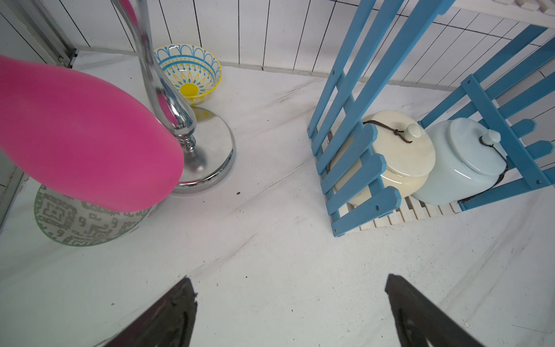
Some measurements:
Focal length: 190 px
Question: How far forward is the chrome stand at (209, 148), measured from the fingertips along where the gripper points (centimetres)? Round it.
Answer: 24

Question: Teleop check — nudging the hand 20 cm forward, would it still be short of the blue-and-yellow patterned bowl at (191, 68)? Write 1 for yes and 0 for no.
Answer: 1

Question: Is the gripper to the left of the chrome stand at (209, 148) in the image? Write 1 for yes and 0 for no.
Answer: 0

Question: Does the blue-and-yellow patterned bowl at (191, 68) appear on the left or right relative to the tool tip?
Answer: left

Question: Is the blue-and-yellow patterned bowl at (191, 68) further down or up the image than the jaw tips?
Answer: up

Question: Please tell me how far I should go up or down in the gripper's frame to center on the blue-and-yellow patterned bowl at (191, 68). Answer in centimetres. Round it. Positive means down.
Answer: -9

